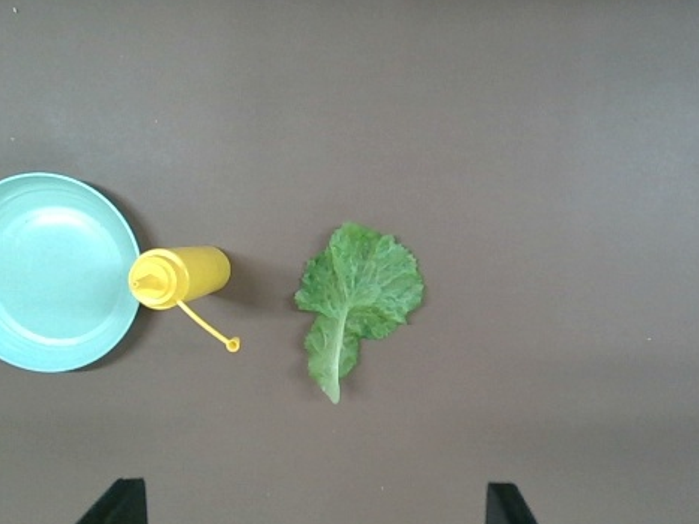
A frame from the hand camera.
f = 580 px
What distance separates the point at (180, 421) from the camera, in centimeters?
60.5 centimeters.
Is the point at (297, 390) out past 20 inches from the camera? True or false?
True.
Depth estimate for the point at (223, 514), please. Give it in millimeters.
609 millimeters.
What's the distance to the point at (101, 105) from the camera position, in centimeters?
59.0 centimeters.
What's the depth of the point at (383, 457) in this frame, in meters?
0.598 meters.
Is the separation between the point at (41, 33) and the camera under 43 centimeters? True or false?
False.
